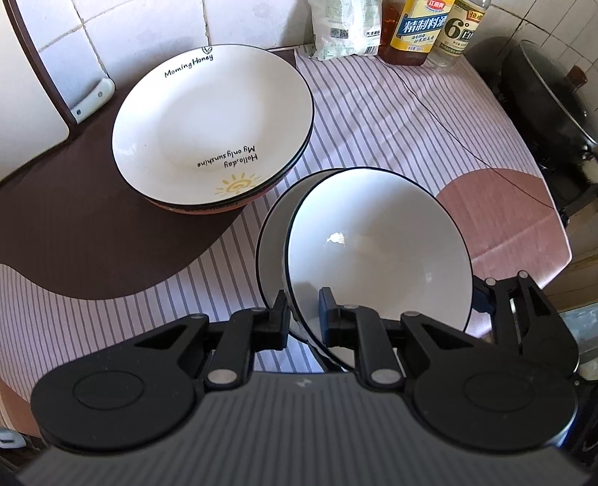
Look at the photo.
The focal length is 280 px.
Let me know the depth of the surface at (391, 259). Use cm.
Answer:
Roughly 18 centimetres
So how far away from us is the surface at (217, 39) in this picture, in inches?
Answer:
Roughly 12 inches
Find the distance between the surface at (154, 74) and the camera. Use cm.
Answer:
Roughly 25 centimetres
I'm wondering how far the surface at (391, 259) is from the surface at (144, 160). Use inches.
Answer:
Roughly 9 inches
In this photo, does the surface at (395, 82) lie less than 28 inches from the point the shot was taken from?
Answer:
Yes
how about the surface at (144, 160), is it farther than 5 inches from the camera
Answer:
Yes
